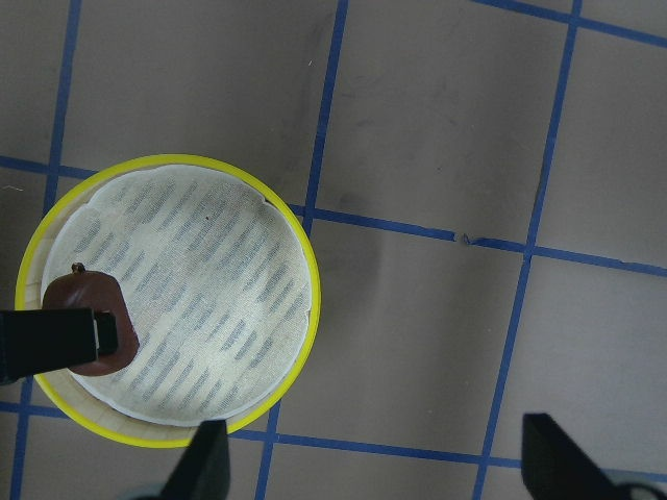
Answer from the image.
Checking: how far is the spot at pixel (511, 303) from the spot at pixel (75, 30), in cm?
Somewhere around 51.1 centimeters.

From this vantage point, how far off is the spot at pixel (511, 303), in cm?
52.1 centimeters.

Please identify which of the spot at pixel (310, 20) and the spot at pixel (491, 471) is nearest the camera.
Should be the spot at pixel (310, 20).

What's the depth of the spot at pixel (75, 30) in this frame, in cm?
Depth: 44.6 centimeters.

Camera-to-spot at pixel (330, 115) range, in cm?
Roughly 48.0 centimeters.

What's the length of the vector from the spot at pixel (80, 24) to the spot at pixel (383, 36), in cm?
Looks like 28.6 centimeters.

